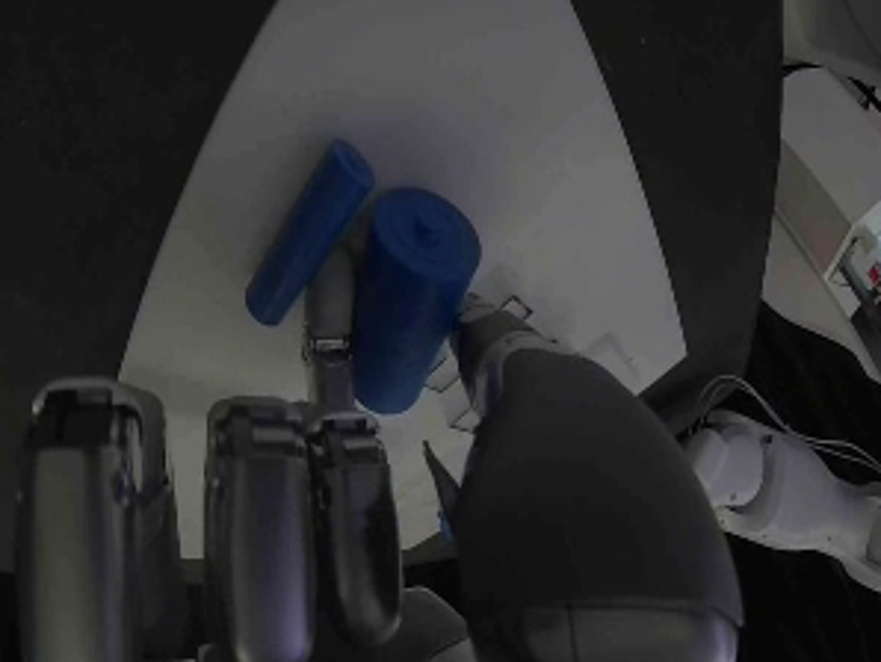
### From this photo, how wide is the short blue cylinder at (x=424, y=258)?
About 1.2 inches.

